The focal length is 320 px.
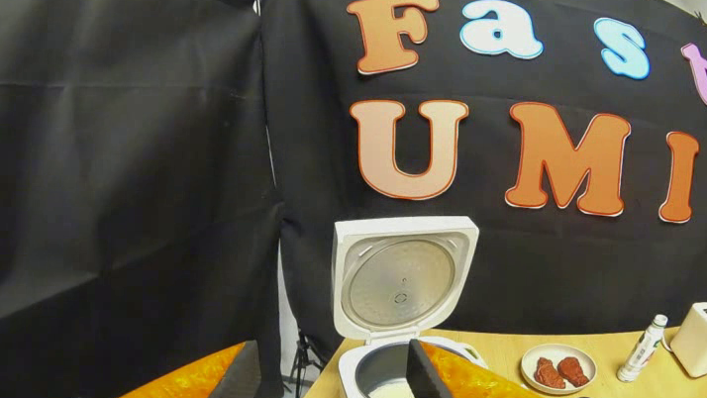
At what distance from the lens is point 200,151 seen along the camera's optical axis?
0.683 meters

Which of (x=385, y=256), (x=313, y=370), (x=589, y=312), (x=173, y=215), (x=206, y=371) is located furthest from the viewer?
(x=313, y=370)

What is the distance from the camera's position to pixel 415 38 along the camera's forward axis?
0.759 meters

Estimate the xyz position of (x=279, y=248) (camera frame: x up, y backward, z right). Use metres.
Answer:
(-0.183, -1.013, -0.244)

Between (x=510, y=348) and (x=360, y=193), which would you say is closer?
(x=510, y=348)

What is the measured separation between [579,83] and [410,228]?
0.692 m

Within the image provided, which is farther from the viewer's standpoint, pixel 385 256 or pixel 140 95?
pixel 140 95

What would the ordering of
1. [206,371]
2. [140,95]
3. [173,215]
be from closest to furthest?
[206,371] < [140,95] < [173,215]

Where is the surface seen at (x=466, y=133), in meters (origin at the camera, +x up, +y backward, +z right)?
(0.194, -0.763, 0.292)

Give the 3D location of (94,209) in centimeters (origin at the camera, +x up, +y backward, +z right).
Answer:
(-1.3, -42.5, -46.0)

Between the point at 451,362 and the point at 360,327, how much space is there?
395 mm

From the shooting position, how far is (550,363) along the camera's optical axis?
537 mm

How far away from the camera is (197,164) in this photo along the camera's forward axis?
0.679m

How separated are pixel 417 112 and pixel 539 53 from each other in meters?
0.404

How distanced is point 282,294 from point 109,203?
0.773 m

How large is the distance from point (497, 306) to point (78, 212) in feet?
3.392

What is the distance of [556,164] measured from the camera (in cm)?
69.0

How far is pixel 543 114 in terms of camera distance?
2.231ft

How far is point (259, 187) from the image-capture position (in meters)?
0.908

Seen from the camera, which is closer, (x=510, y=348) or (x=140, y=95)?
(x=140, y=95)

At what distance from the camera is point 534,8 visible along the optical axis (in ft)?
2.066

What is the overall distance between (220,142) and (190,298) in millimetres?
451

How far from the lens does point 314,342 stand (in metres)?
1.110
